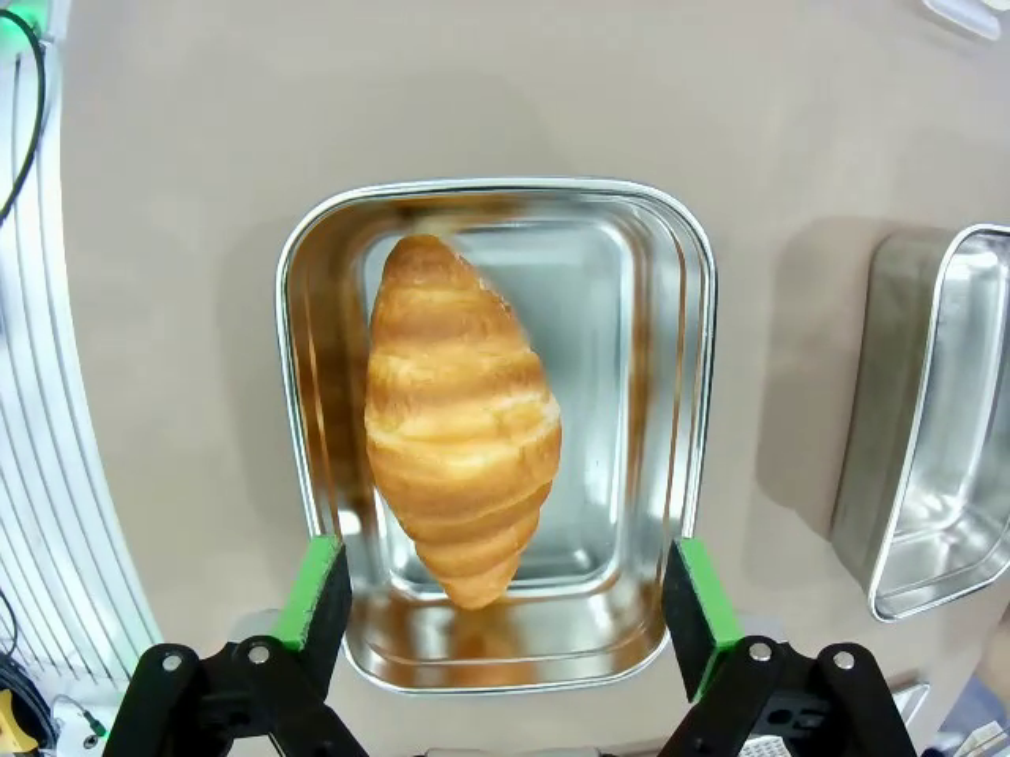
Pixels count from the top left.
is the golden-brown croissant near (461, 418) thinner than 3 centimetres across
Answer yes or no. no
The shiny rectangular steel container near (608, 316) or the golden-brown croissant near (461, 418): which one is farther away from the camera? the shiny rectangular steel container
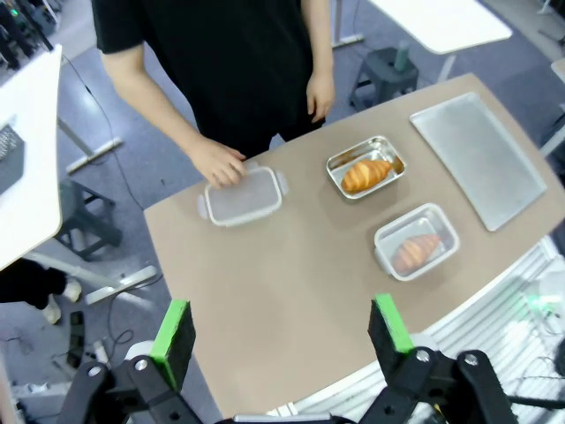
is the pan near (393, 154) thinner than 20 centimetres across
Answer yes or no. yes
